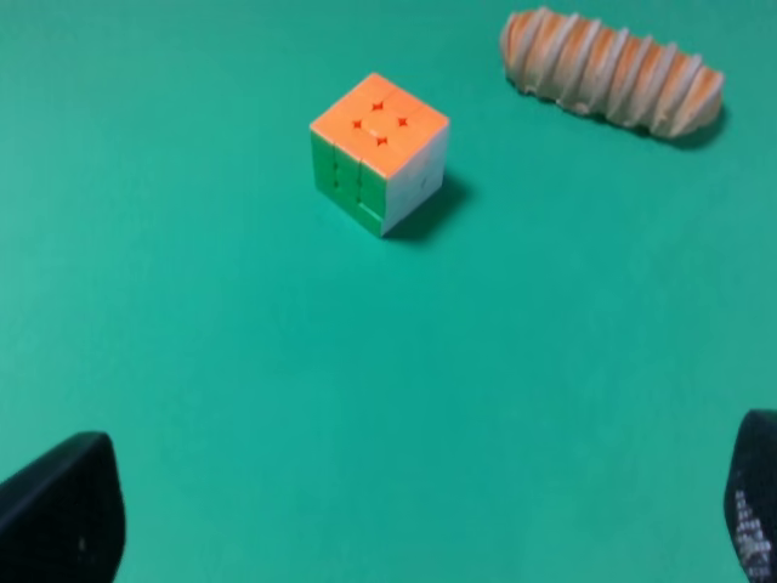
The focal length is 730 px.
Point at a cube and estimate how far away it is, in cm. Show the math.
Pixel: (378, 151)
Endpoints: (328, 196), (431, 108)
Span in the image = √((431 - 328)² + (196 - 108)²) = 135 px
Actual span ≈ 8.0 cm
Depth = focal length × actual span / span in the image = 730 × 8.0 / 135 = 43.3 cm
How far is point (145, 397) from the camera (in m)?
0.379
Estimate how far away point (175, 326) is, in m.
0.401
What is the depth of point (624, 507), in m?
0.362
